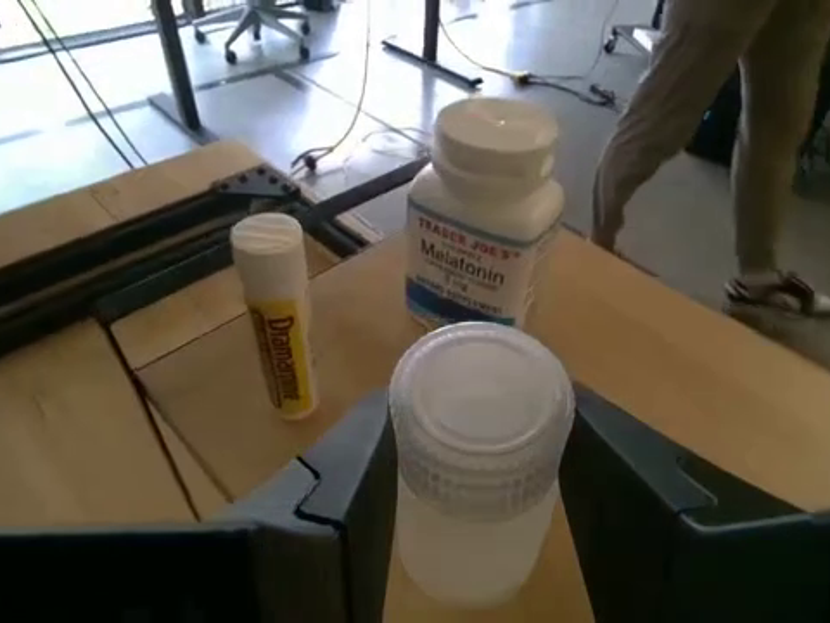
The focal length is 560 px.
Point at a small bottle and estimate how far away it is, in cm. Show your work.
Pixel: (268, 251)
Edges: (250, 319), (309, 313)
Size in the image = sqrt((309 - 250)^2 + (319 - 313)^2) = 59 px
Physical size ≈ 1.6 cm
Depth = focal length * physical size / size in the image = 560 * 1.6 / 59 = 15.2 cm
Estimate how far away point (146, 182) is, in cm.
54.4
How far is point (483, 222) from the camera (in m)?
0.18
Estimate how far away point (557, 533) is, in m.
0.17
